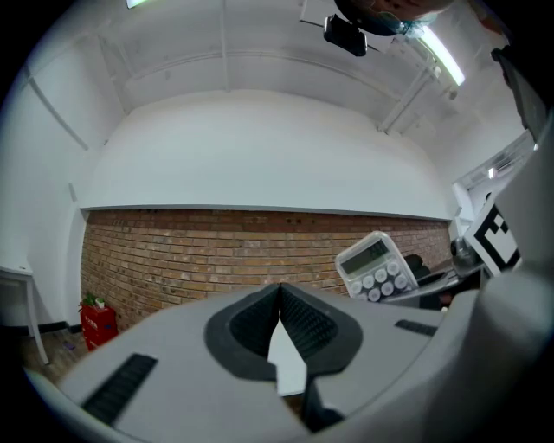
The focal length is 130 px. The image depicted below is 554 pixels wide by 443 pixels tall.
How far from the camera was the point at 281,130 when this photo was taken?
3.327ft

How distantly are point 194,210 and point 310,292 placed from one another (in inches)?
39.79

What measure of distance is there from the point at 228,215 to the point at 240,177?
0.914 feet

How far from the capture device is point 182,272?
729 mm

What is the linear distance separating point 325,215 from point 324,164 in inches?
16.11

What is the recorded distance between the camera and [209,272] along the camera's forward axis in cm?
76.0

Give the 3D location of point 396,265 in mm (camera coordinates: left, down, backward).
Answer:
(-153, 58, -130)

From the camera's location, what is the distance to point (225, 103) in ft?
3.484

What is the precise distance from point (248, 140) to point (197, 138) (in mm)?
438

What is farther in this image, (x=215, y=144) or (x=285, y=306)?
(x=215, y=144)

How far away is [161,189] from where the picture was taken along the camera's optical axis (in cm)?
72.5

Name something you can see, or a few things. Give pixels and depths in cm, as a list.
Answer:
- calculator (375,266): 14.9 cm

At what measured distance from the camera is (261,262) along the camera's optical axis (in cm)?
82.8

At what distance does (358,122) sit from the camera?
1.311 metres

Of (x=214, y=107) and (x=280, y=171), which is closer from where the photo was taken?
(x=280, y=171)

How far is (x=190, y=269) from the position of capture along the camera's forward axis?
29.35 inches

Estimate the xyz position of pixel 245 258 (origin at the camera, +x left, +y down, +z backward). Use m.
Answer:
(0.212, 0.248, -0.823)
